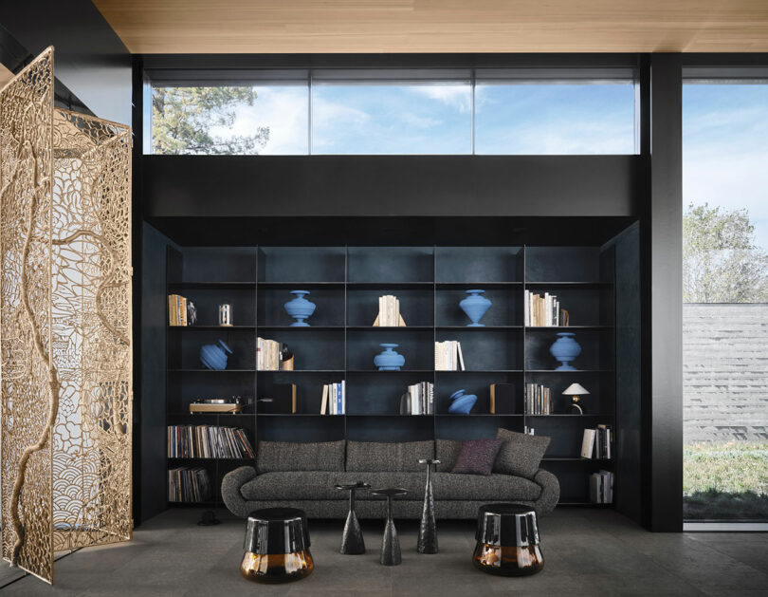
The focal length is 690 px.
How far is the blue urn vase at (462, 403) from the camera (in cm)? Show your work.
Edges: (450, 399), (477, 399)
Actual size ≈ 27.2 cm
Size in pixels = 477 − 450 = 27 px
Distance from the camera = focal length × actual size ÷ size in pixels = 690 × 27.2 ÷ 27 = 695.1 cm
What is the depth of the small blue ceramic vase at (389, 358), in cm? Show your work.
Edges: (373, 359), (405, 359)
Actual size ≈ 32.7 cm
Size in pixels = 405 − 373 = 32 px
Distance from the camera = focal length × actual size ÷ size in pixels = 690 × 32.7 ÷ 32 = 705.1 cm
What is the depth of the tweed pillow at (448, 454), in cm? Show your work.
Edges: (448, 440), (448, 472)
Actual size ≈ 30.8 cm
Size in pixels = 472 − 440 = 32 px
Distance from the camera = focal length × actual size ÷ size in pixels = 690 × 30.8 ÷ 32 = 664.1 cm
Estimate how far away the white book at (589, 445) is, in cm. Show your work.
Edges: (590, 428), (586, 458)
Actual size ≈ 31.1 cm
Size in pixels = √((590 − 586)² + (458 − 428)²) = 30 px
Distance from the camera = focal length × actual size ÷ size in pixels = 690 × 31.1 ÷ 30 = 715.3 cm
